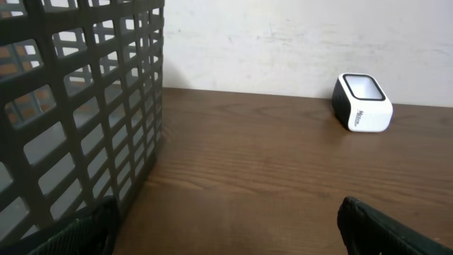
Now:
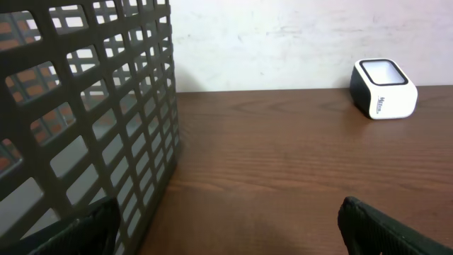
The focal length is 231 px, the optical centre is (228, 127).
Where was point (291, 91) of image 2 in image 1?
[276, 96]
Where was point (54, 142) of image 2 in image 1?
[30, 126]
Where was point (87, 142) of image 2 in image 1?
[66, 129]
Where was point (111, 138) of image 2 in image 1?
[92, 127]
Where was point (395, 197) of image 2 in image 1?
hidden
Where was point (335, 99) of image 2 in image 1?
[317, 109]
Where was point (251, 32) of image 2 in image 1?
[242, 34]
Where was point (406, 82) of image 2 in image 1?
[383, 99]
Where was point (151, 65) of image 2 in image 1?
[139, 56]
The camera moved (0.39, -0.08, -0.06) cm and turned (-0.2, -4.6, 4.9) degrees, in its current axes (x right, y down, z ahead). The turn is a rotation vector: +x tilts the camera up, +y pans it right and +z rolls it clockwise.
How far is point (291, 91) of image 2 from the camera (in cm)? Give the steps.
Same point in image 1: (276, 96)
Lens distortion: small
Without the rotation = (276, 96) rotated by (0.2, 4.6, -4.9) degrees = (293, 90)
Disparity in x = 293 − 291 = 2 px, too small to triangulate
Estimated depth ≈ 57.7 cm
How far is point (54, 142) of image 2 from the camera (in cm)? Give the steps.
Same point in image 1: (30, 126)
Lens distortion: small
Without the rotation = (30, 126) rotated by (0.2, 4.6, -4.9) degrees = (61, 140)
Disparity in x = 61 − 54 = 7 px, too small to triangulate
Estimated depth ≈ 12.1 cm
